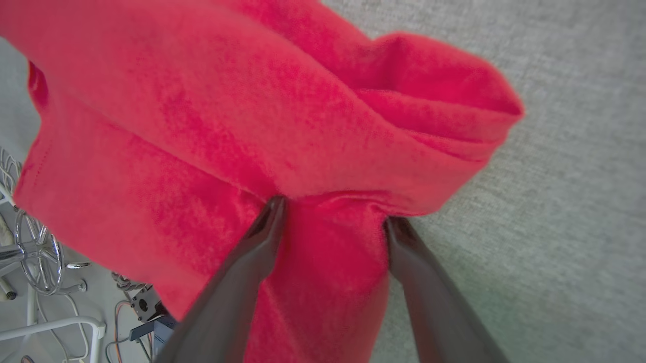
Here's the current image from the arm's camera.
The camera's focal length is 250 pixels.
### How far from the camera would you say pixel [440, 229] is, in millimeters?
84 mm.

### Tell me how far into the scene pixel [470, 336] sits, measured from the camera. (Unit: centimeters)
The camera is 5.6 cm from pixel [470, 336].

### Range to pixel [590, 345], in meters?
About 0.070 m.

